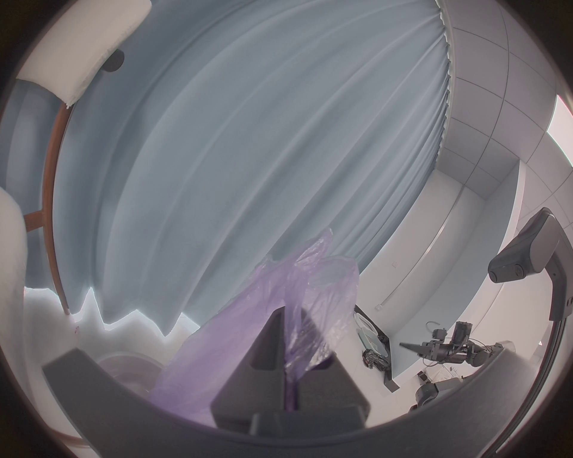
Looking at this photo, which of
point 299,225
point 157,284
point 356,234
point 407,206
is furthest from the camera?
point 407,206

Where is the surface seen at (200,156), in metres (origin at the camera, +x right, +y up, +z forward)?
(-0.190, 0.163, 0.295)

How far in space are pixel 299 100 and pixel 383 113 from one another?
49.4 centimetres

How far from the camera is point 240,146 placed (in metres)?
0.301

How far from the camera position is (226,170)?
31.4 cm

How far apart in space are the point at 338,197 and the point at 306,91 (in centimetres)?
40.8

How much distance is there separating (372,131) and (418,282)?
92.47 inches

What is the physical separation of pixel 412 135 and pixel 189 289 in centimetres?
128.3

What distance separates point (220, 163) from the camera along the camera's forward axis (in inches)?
12.23

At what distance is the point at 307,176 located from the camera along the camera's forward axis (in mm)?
438

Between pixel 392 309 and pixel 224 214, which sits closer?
pixel 224 214

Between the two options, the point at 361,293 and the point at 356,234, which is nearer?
the point at 356,234

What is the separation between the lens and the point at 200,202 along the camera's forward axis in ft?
1.085

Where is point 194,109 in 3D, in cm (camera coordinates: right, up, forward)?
(-16.0, 20.8, 20.0)

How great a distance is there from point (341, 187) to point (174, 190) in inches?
22.10

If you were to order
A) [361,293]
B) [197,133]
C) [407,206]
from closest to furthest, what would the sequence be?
[197,133], [407,206], [361,293]

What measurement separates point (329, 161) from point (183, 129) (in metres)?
0.376

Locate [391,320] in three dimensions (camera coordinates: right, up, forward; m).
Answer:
(1.552, -1.350, 1.821)

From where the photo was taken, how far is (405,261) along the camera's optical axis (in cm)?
194.3

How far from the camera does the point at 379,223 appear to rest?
122.0cm

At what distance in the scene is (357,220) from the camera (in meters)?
0.857

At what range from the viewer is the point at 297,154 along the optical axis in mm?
421

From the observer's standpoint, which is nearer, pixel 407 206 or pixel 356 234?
pixel 356 234
